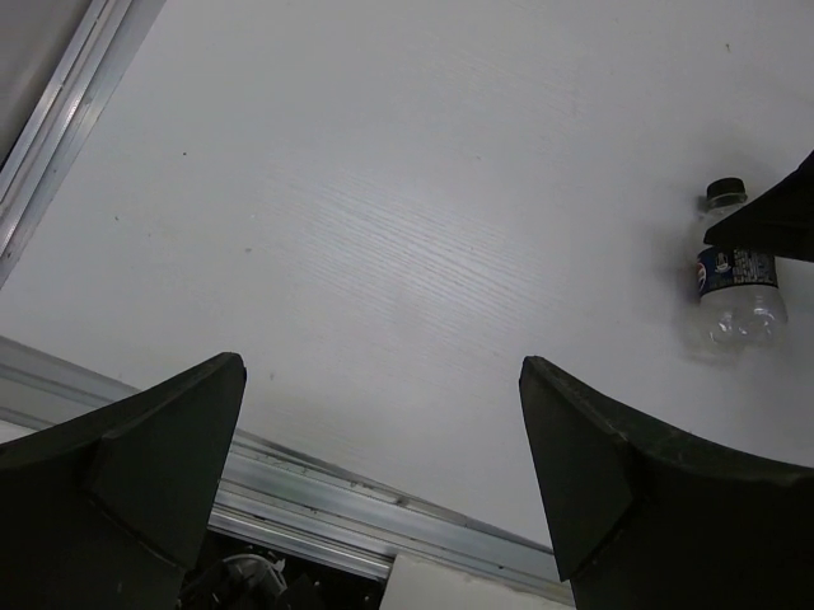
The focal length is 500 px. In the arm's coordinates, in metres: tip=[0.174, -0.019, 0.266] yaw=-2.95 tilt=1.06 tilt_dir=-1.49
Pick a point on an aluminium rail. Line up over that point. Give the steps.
Aluminium rail: at (382, 502)
Where the gripper would land: (330, 382)
Error right in the image ~ 0.044 m
Error up in the image ~ -0.096 m
Image right, in the arm's axes = (cos(yaw), sin(yaw)) = (cos(-2.95), sin(-2.95)) = (-0.982, -0.190)
Image up, in the arm's axes = (-sin(yaw), cos(yaw)) = (0.190, -0.982)
Move = error right * image right + error up * image up = 0.044 * (-0.982, -0.190) + (-0.096) * (0.190, -0.982) = (-0.061, 0.086) m
New position = tip + move = (0.174, -0.019) + (-0.061, 0.086) = (0.113, 0.067) m
Length of the move = sqrt((-0.061)**2 + 0.086**2) = 0.105 m
Lined up already (within 0.02 m)? 0.105 >= 0.02, so no
